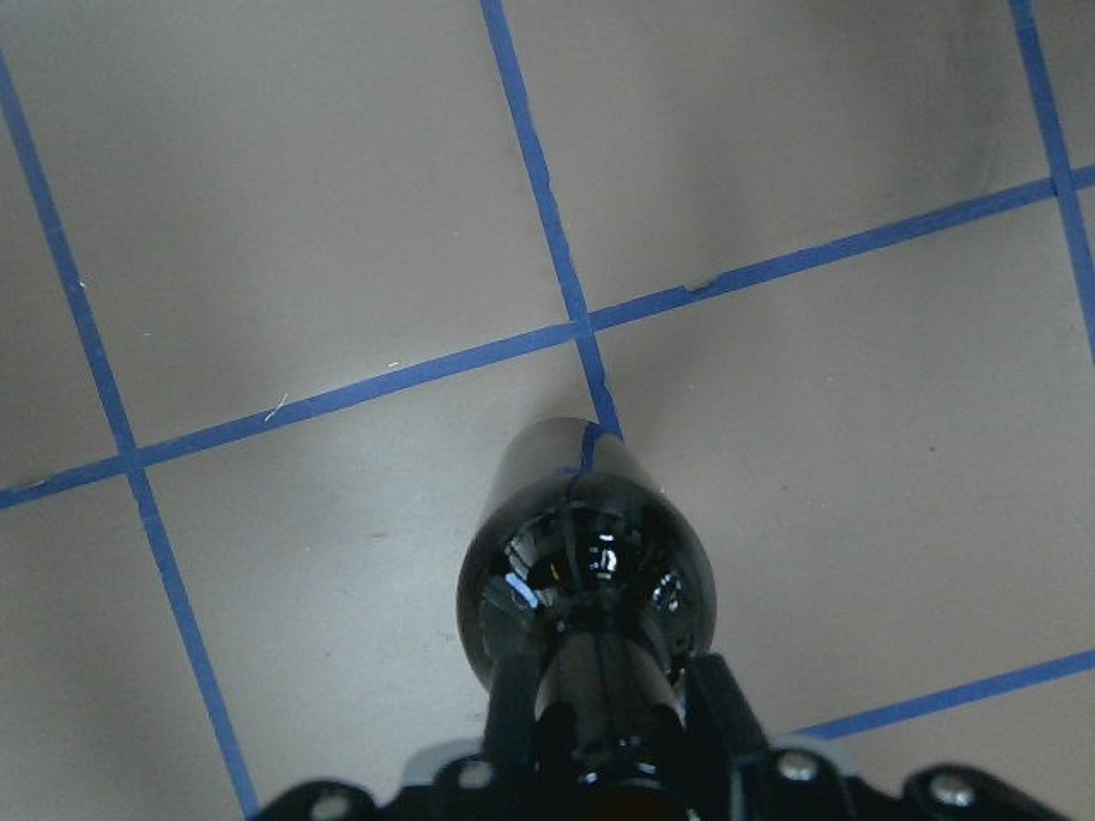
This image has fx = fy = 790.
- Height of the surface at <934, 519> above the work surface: 0.000m.
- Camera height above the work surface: 0.395m.
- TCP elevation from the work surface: 0.242m.
